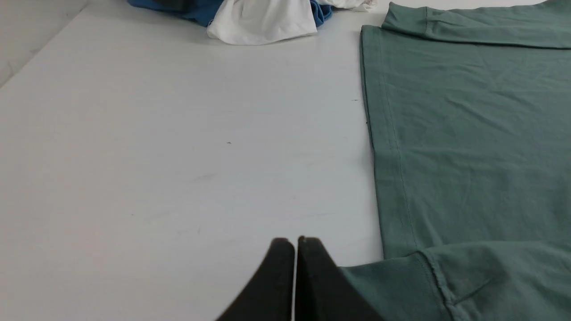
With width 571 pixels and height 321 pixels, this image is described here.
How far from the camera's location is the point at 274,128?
38.4 centimetres

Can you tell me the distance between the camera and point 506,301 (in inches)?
9.38

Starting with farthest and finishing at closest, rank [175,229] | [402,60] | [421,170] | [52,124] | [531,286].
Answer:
[402,60]
[52,124]
[421,170]
[175,229]
[531,286]

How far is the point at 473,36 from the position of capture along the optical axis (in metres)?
0.53

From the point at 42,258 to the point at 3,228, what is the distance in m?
0.05

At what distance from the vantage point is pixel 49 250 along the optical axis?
277 millimetres

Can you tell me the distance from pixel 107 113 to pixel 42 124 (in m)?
0.06

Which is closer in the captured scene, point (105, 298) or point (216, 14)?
point (105, 298)

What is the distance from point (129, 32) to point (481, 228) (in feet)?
1.66

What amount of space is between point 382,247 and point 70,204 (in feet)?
0.77

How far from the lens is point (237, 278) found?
25.9cm

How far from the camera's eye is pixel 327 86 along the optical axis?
44.3 centimetres

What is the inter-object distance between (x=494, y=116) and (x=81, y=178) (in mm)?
380

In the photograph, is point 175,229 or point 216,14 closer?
point 175,229

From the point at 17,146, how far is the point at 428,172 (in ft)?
1.18

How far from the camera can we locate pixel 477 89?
16.97 inches

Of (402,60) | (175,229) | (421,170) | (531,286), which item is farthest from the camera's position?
(402,60)

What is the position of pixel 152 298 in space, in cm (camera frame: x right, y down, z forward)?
(-8.3, 8.2, 24.9)

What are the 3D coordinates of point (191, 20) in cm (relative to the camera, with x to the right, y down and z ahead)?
(-14.2, -21.4, 59.4)

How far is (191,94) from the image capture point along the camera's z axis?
0.43m

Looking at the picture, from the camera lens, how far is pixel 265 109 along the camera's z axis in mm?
408

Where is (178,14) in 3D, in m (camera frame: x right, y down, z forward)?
(-0.161, -0.223, 0.597)

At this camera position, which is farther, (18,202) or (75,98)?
(75,98)
